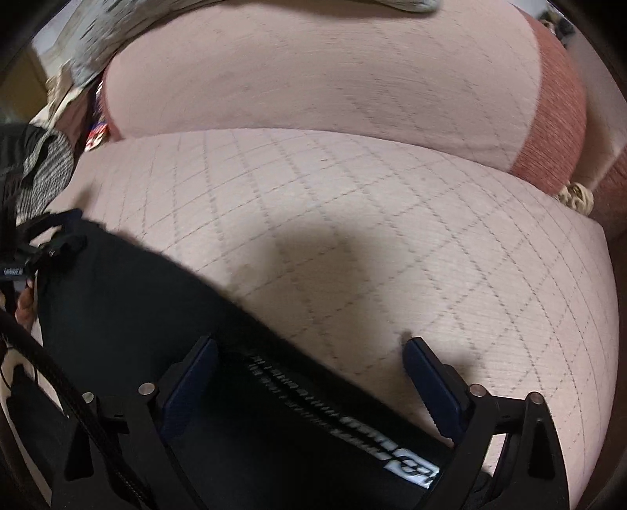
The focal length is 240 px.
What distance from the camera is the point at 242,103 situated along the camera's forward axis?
0.689 ft

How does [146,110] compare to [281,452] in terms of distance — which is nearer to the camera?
[281,452]

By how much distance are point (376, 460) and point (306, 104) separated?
0.27 metres

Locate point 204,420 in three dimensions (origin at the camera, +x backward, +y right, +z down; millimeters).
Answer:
(-83, -46, 65)

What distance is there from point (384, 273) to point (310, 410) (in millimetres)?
76

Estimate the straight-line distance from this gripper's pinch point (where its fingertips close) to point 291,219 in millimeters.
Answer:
70

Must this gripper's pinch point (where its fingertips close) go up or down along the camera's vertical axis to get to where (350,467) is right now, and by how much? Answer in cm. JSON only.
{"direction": "down", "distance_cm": 4.0}

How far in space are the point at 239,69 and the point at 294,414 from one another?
0.29 metres

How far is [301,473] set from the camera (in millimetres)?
68

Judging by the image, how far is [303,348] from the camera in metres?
0.11

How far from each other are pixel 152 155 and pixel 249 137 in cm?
12.8

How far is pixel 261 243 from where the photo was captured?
0.14 metres

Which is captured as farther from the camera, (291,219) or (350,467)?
(291,219)

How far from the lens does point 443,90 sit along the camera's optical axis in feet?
0.45

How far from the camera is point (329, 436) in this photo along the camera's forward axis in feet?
0.27

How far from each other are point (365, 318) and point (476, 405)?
66 mm

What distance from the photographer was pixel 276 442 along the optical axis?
78mm

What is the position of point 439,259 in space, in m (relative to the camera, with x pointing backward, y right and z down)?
(-0.122, 0.073, -0.007)

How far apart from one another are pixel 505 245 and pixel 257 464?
0.18 m

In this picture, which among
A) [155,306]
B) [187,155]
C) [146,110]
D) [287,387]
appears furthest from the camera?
[146,110]

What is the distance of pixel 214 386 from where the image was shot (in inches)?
3.73

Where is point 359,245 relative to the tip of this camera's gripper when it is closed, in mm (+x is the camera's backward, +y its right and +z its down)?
(-1, 26, -50)

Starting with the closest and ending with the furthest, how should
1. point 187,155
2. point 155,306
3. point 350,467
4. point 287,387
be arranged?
point 350,467
point 287,387
point 155,306
point 187,155

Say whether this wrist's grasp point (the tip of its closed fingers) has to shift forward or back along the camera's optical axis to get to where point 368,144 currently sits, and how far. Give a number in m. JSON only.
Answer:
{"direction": "forward", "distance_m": 0.048}

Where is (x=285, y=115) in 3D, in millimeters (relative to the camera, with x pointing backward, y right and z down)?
(-213, -25, -160)

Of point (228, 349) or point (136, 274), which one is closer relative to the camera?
point (228, 349)

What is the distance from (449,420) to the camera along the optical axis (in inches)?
2.41
